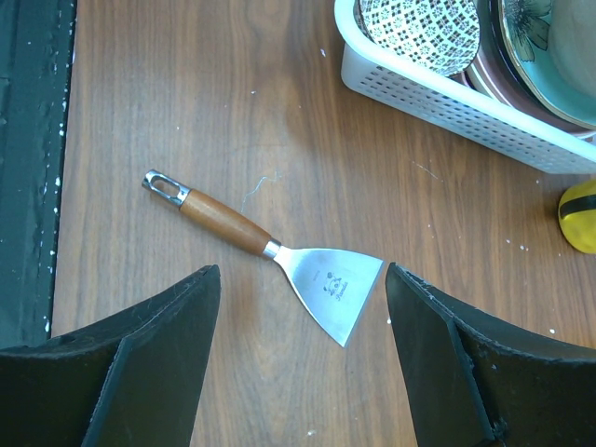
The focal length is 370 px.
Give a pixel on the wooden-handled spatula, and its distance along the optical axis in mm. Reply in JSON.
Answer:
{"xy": [270, 247], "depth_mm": 313}

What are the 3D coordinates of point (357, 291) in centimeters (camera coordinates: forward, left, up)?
(34.3, -4.8, -5.8)

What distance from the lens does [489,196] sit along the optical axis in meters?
0.398

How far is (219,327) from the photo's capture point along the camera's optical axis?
31.0 centimetres

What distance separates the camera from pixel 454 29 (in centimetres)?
31.6

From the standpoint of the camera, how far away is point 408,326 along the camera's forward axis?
117 mm

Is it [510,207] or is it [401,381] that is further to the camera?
[510,207]

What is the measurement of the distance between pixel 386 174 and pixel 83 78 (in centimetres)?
28.9

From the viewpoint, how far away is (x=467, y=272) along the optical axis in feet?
1.238

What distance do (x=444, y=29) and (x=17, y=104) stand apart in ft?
1.192

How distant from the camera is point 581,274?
0.414 meters

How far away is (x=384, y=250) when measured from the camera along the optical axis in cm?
35.8

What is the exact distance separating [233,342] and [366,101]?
0.268 meters

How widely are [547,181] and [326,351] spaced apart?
1.064ft

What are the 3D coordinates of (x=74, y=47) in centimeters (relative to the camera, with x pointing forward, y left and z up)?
(31.4, 20.0, 15.8)

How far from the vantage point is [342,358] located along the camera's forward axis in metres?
0.332

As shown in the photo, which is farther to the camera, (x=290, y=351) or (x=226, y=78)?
(x=226, y=78)

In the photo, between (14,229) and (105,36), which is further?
(105,36)
